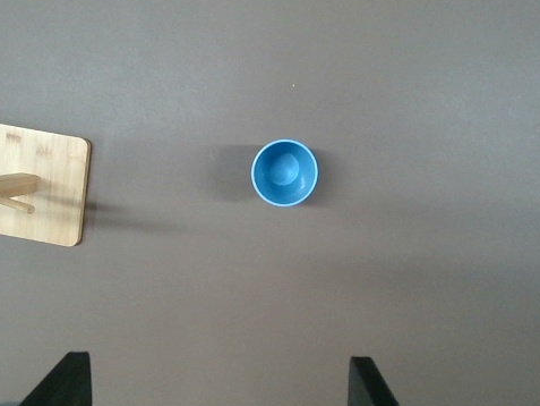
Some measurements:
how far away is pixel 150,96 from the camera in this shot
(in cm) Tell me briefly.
The z-distance from the camera to pixel 150,96 is 61.0 cm.
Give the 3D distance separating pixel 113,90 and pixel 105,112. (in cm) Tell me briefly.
The Euclidean distance from pixel 113,90 to pixel 105,112 measures 3.4 cm.
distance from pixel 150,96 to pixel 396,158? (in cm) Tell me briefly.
Pixel 150,96 and pixel 396,158 are 35.6 cm apart.
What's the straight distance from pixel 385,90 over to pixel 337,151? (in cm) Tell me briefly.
The distance from pixel 385,90 to pixel 337,151 is 10.4 cm.
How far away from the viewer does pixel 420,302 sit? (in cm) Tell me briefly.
Looking through the camera, pixel 420,302 is about 65.2 cm away.
